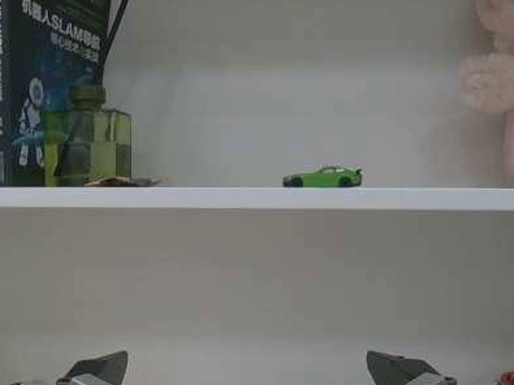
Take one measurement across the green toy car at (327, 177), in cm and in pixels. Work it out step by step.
Actual span ≈ 8.0 cm
Edge pixels: (284, 177), (362, 177)
Span in pixels = 362 − 284 = 78 px
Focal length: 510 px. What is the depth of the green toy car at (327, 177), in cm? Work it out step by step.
Depth = focal length × actual span / span in pixels = 510 × 8.0 / 78 = 52.3 cm
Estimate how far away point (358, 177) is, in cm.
53.2
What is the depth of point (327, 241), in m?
0.680
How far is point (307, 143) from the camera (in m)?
0.670
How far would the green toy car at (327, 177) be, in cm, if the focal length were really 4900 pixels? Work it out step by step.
Depth = focal length × actual span / span in pixels = 4900 × 8.0 / 78 = 502.6 cm
